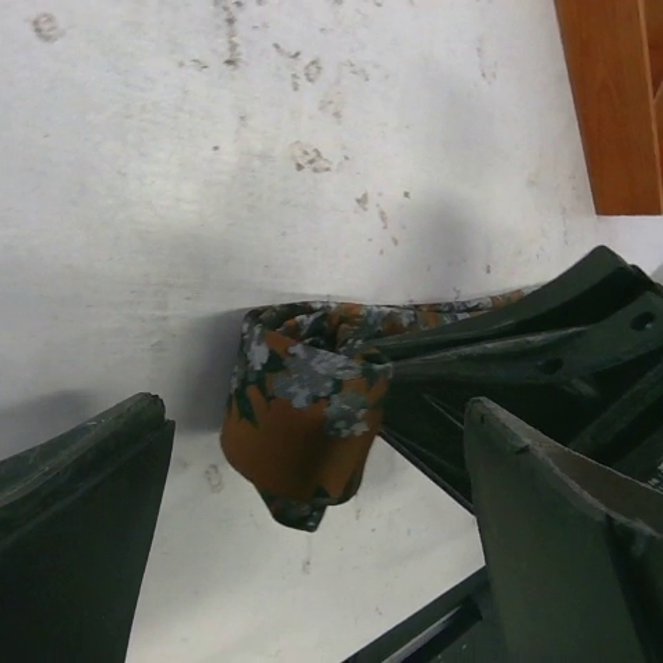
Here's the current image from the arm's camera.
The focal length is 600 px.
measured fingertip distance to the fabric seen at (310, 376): 14 millimetres
